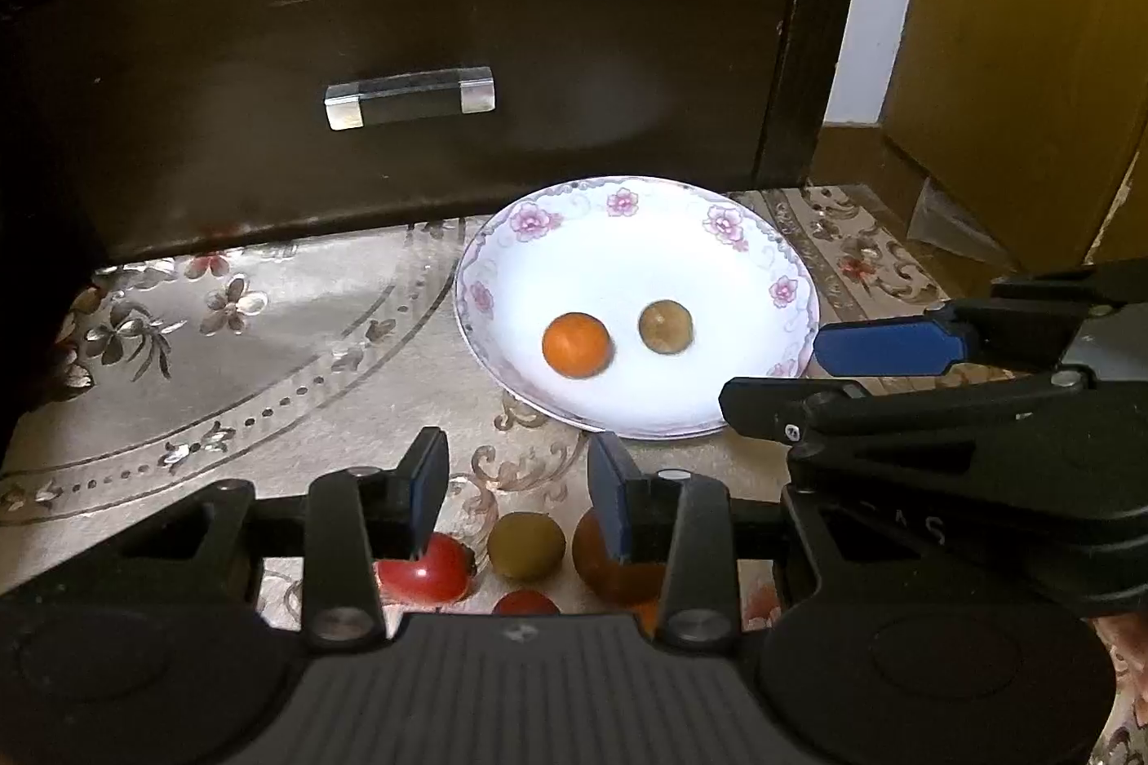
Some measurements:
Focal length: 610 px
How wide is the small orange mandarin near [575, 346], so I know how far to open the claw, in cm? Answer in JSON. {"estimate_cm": 3.2}
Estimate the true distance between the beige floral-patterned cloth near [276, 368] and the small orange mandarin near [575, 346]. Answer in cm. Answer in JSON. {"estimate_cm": 15.3}
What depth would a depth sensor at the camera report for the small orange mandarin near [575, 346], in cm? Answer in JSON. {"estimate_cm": 27.0}
